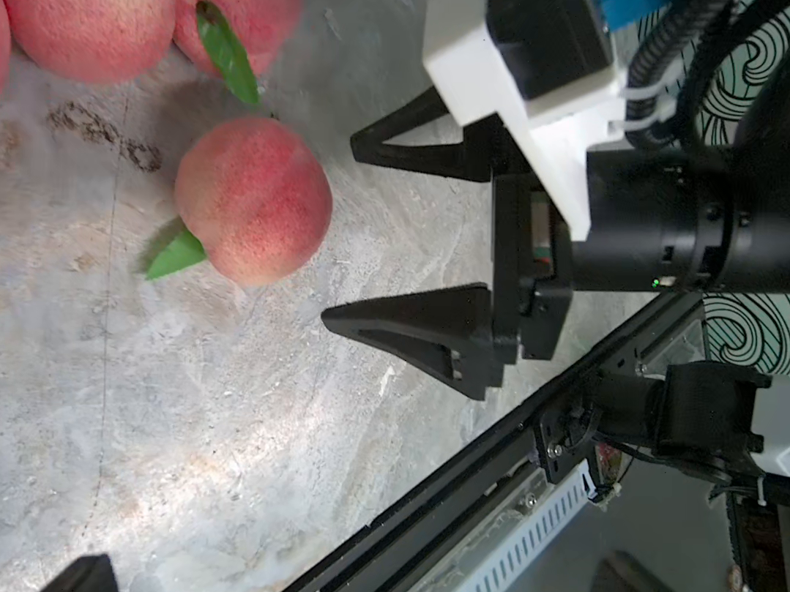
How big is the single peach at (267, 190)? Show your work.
Real size: about 7.0 cm
Edge pixels: (198, 238), (315, 158)
Apparent size = sqrt((315 - 198)^2 + (238 - 158)^2) = 142 px
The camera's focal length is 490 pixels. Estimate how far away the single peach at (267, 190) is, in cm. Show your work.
Depth = focal length * real size / apparent size = 490 * 7.0 / 142 = 24.2 cm
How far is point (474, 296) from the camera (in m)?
0.192
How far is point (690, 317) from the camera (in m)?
0.665
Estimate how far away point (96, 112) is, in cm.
25.9
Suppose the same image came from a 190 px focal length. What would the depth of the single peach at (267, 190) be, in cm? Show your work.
Depth = focal length * real size / apparent size = 190 * 7.0 / 142 = 9.4 cm
